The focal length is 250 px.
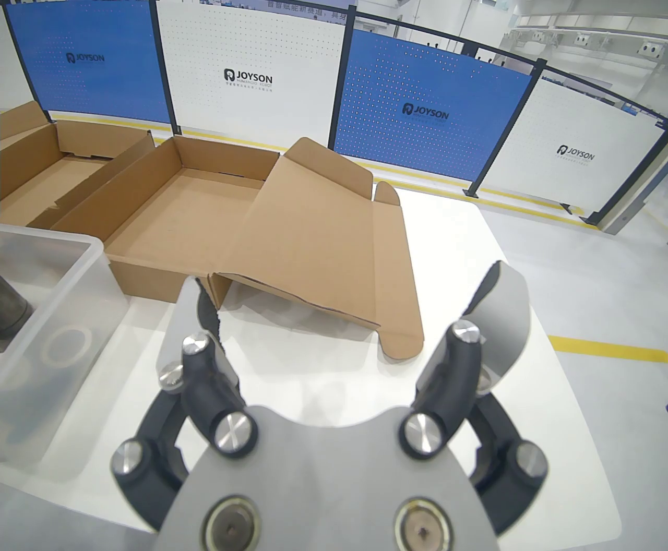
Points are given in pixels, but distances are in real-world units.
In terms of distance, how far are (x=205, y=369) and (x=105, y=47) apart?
3201 mm

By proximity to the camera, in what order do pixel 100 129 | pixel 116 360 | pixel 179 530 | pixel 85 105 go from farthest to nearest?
pixel 85 105 → pixel 100 129 → pixel 116 360 → pixel 179 530

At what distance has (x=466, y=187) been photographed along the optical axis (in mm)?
2499

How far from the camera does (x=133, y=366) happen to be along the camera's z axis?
0.248 meters

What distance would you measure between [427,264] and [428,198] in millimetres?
225

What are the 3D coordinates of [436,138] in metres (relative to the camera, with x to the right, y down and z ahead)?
(0.930, -1.143, 2.225)

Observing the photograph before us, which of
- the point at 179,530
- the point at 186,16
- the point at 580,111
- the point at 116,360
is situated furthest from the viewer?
the point at 580,111

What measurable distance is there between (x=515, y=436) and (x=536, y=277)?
2.058m

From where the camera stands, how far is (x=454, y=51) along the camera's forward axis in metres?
1.834

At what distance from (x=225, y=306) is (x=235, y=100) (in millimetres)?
2486

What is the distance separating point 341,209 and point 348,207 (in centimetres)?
2.4

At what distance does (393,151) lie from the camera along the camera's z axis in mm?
2357

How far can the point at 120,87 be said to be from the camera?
209.6 cm

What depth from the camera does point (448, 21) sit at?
210.9 cm

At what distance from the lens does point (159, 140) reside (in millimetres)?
2285

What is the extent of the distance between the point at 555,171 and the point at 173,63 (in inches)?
138.90

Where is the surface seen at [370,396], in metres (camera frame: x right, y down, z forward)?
(0.040, 0.141, 0.266)

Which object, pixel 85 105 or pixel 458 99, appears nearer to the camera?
pixel 458 99

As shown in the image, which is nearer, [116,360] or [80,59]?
[116,360]

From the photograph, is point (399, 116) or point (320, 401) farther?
point (399, 116)

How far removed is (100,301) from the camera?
0.243 m

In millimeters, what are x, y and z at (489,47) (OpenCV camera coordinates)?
(1199, -1666, 1788)

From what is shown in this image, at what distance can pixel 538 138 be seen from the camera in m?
2.075
